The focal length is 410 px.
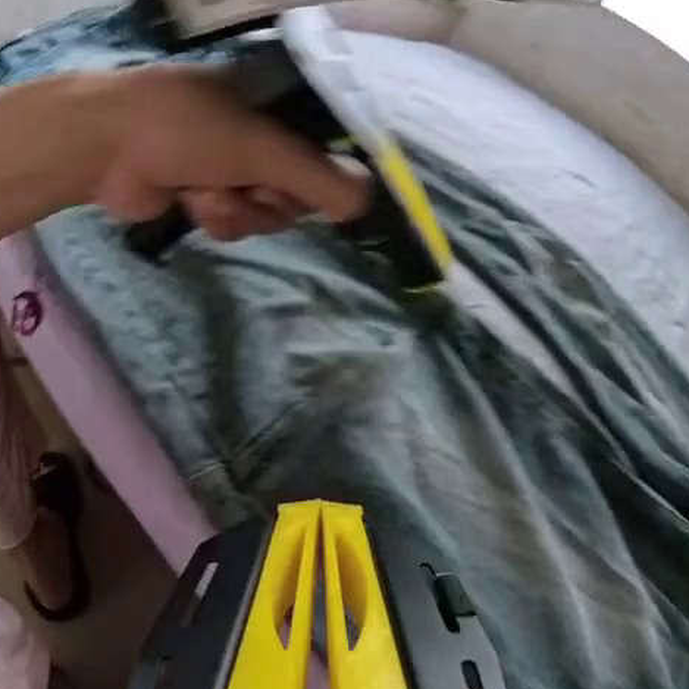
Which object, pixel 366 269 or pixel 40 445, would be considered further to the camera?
pixel 40 445

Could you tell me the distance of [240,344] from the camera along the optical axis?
0.765 ft

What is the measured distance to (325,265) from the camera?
303 millimetres

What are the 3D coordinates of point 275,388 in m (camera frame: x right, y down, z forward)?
(-0.037, 0.022, 0.219)

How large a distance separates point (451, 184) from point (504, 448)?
0.343 m

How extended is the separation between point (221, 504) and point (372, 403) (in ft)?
0.325

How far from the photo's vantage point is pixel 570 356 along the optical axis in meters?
0.308

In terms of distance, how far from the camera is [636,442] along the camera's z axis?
0.262 meters

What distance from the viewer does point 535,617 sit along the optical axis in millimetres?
168

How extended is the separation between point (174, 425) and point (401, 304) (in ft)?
0.567

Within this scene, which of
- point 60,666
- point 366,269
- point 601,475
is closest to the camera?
point 601,475

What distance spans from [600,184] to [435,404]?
38.51 inches

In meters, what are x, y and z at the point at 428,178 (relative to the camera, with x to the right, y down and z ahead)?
(0.090, -0.187, 0.453)

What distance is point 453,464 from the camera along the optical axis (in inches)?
8.56

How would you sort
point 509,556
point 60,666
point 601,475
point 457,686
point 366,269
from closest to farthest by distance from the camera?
point 457,686
point 509,556
point 601,475
point 366,269
point 60,666

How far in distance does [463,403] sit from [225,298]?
6.21 inches

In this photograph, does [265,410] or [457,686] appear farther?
[265,410]

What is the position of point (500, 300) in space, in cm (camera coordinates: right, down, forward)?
(12.7, -4.2, 34.0)

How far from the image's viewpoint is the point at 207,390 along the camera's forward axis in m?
0.211

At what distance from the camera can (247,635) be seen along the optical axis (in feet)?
0.201

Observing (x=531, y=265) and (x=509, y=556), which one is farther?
(x=531, y=265)

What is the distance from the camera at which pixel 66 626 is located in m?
0.431

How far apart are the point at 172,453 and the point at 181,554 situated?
0.055 meters
